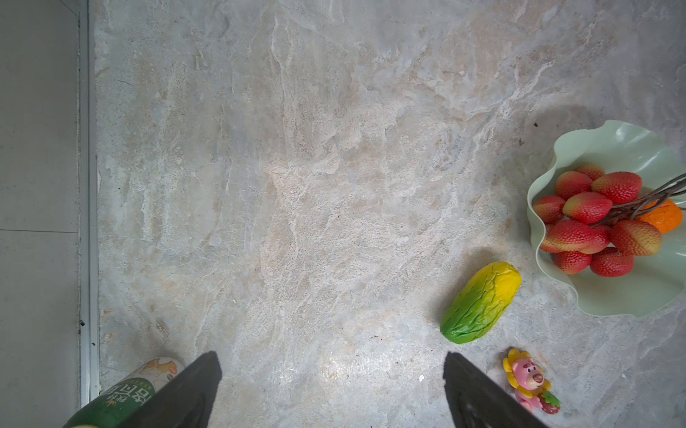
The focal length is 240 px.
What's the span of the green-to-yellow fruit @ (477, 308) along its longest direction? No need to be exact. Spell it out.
Twelve centimetres
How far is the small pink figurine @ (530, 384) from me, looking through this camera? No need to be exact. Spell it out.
Thirty-two centimetres
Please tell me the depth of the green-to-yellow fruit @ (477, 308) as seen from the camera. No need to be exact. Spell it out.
Thirty centimetres
